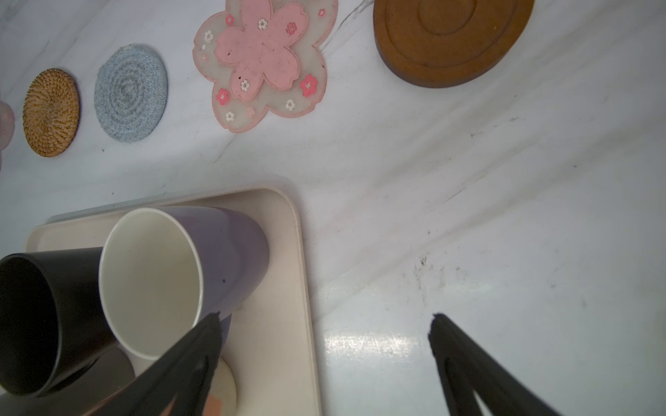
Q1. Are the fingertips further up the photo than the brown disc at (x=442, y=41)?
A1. No.

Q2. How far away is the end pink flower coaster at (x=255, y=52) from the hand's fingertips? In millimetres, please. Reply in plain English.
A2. Straight-line range from the fingertips to the end pink flower coaster at (x=255, y=52): 233 mm.

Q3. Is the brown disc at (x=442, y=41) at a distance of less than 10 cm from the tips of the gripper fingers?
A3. no

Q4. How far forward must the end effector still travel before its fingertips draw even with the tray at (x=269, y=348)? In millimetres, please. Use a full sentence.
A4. The along-axis distance from the fingertips to the tray at (x=269, y=348) works out to 72 mm.

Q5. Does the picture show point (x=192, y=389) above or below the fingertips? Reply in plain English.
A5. Point (x=192, y=389) appears below the fingertips in the picture.

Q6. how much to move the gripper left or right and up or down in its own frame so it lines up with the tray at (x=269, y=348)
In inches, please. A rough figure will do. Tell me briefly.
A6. Go 2 in left and 5 in down.

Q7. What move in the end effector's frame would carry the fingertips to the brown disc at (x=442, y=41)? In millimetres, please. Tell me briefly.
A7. Move 92 mm right, 106 mm up and 143 mm forward.

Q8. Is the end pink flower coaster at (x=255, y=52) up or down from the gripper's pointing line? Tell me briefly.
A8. It's up in the gripper's frame.

